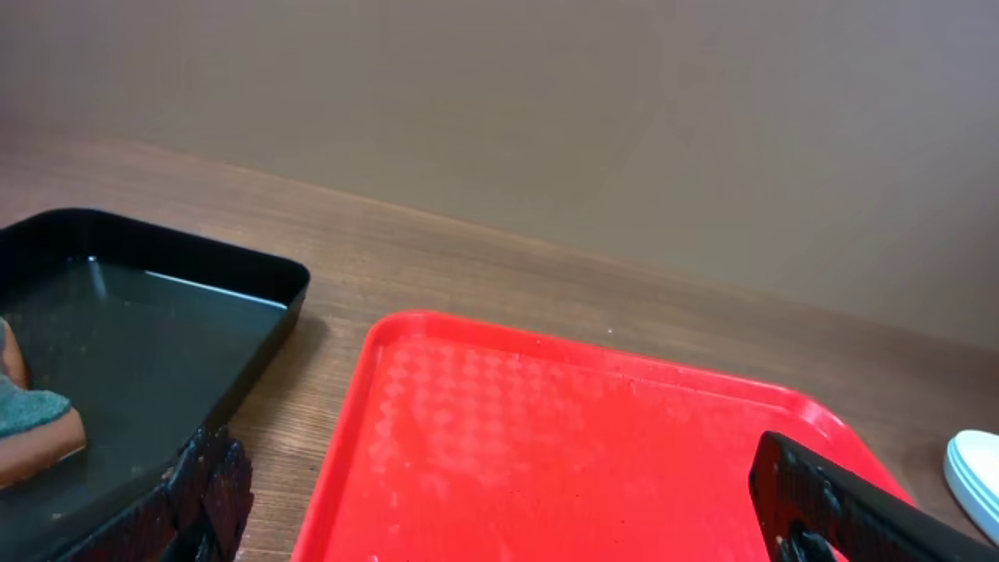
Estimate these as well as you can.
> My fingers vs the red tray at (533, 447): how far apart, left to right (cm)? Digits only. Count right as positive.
2.2
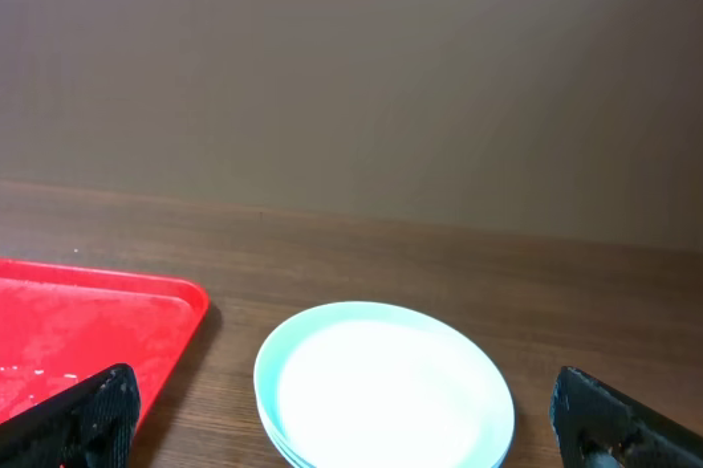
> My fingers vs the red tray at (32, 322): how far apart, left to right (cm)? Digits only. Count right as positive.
-27.1
